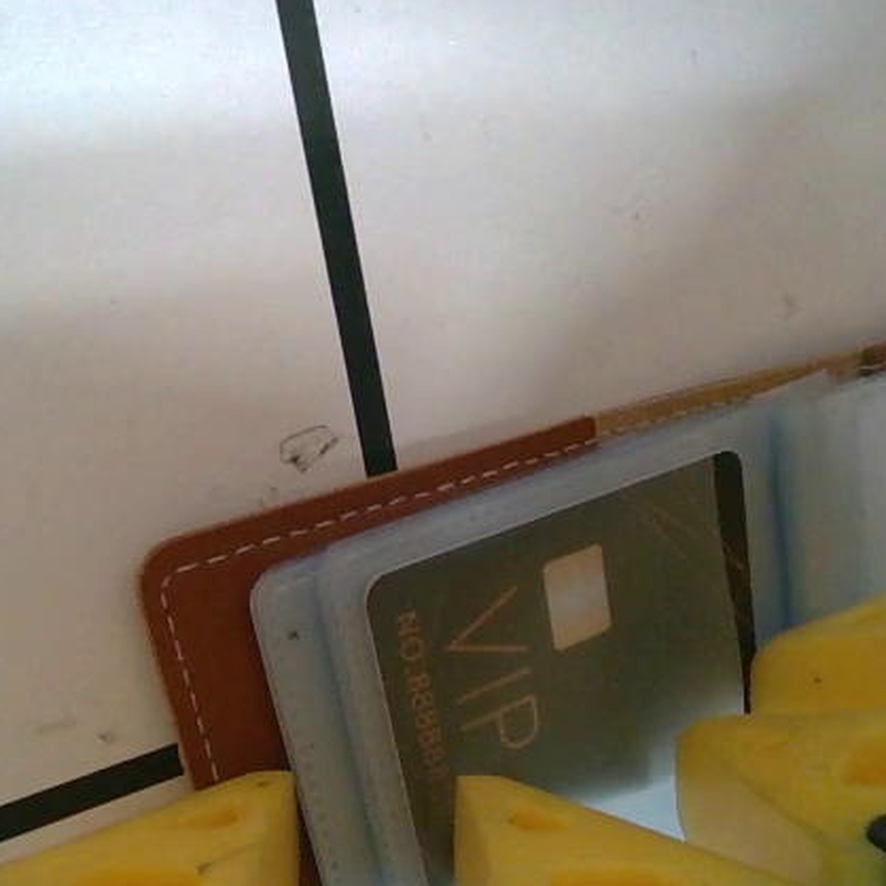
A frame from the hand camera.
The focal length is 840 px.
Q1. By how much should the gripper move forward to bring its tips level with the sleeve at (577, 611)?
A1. 1.3cm.

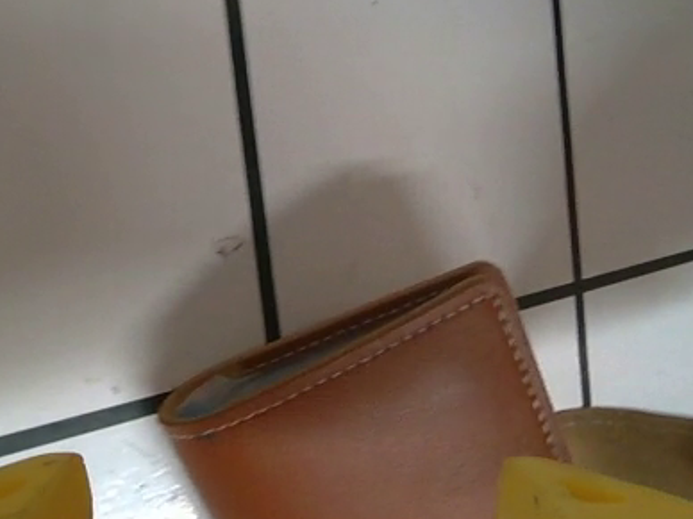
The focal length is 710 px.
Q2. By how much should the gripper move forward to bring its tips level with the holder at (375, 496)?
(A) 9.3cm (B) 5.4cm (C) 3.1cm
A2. C

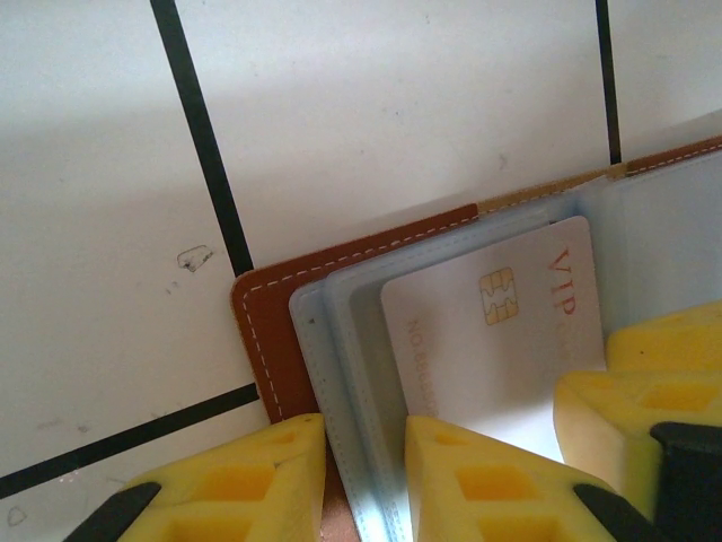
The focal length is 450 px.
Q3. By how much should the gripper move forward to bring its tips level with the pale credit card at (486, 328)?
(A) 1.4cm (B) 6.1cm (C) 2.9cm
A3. A

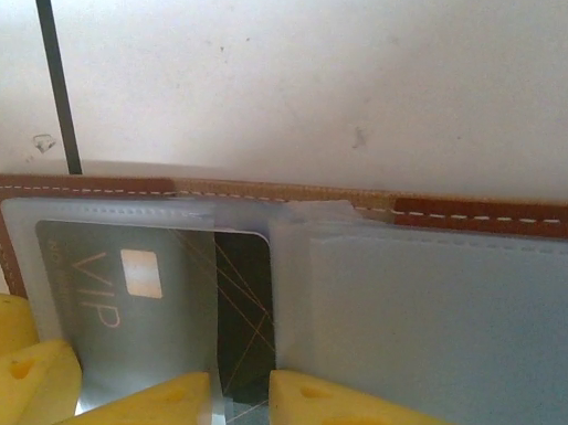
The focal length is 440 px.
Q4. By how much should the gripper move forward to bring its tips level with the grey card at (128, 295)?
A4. 1.1cm.

